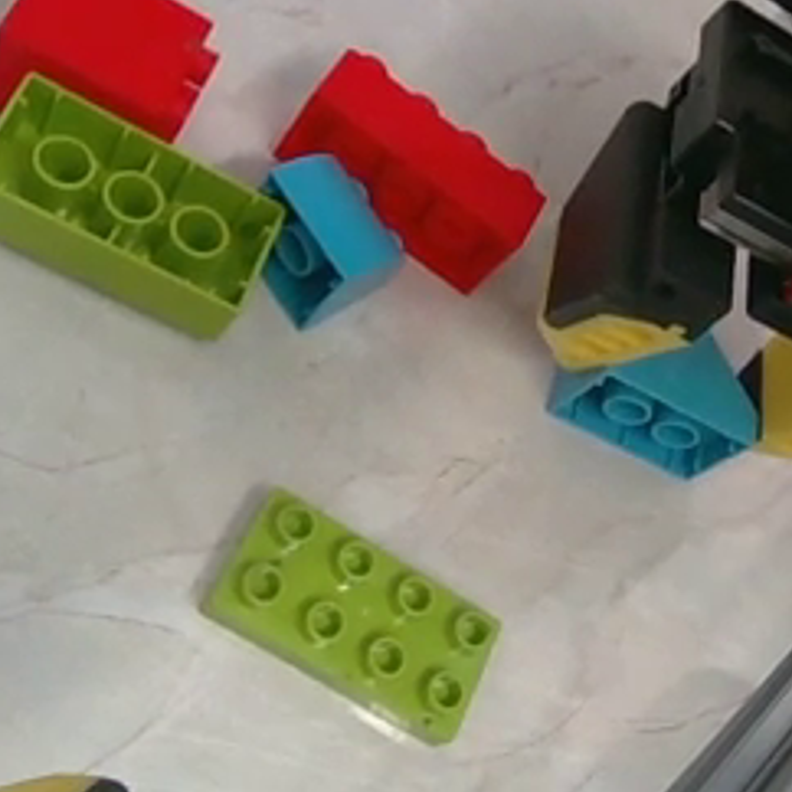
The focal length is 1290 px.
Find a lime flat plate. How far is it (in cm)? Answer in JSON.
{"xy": [348, 613], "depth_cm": 28.7}
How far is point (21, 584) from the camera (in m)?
0.26
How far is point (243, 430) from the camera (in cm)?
30.1
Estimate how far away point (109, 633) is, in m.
0.27
